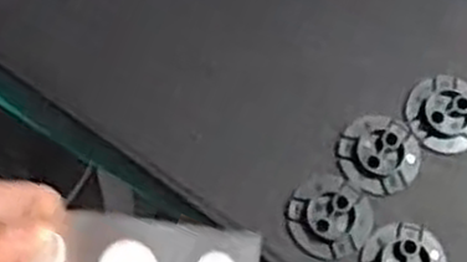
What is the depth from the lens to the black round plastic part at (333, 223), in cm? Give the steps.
Edges: (283, 218), (373, 218)
True span parallel to the image plane ~ 3.0 cm
Apparent span = 373 - 283 = 90 px
Focal length ~ 900 px
Depth = focal length * true span / apparent span = 900 * 3.0 / 90 = 30.0 cm
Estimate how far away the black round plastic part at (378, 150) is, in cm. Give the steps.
Edges: (334, 154), (422, 154)
True span parallel to the image plane ~ 3.0 cm
Apparent span = 422 - 334 = 88 px
Depth = focal length * true span / apparent span = 900 * 3.0 / 88 = 30.7 cm
